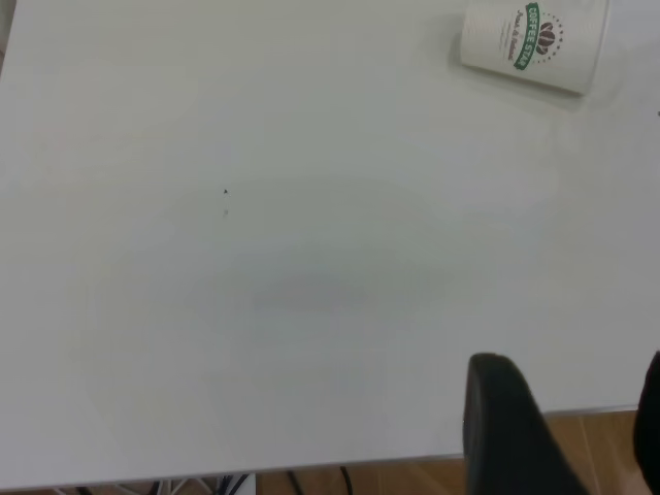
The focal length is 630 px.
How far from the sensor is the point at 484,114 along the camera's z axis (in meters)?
0.59

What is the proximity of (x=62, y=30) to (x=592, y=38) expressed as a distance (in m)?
0.51

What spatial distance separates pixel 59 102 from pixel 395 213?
0.34 m

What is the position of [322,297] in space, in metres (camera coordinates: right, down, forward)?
(-0.012, 0.035, 0.512)

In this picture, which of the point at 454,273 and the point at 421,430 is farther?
the point at 454,273

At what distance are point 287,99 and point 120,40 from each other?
0.608 ft

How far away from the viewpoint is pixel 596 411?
0.47 m

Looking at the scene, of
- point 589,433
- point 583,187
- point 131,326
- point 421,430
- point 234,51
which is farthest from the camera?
point 589,433

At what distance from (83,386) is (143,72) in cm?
30.8

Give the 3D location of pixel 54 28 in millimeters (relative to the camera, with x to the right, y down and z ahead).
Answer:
(-287, -230, 646)

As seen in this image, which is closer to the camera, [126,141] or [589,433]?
[126,141]

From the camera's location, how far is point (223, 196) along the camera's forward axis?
1.824 ft

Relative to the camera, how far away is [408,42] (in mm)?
629

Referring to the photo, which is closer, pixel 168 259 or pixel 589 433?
pixel 168 259

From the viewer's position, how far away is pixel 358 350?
492mm

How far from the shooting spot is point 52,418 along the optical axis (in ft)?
1.55

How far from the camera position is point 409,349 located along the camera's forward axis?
0.49 m

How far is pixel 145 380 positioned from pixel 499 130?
0.37 m

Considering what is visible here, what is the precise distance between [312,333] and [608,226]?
0.868 ft

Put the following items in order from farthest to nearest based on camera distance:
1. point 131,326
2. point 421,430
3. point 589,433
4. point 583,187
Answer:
point 589,433 > point 583,187 > point 131,326 > point 421,430

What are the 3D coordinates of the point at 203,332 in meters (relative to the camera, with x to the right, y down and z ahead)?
(-0.106, 0.062, 0.501)

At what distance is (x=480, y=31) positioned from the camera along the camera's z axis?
1.865ft

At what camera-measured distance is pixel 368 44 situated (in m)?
0.63
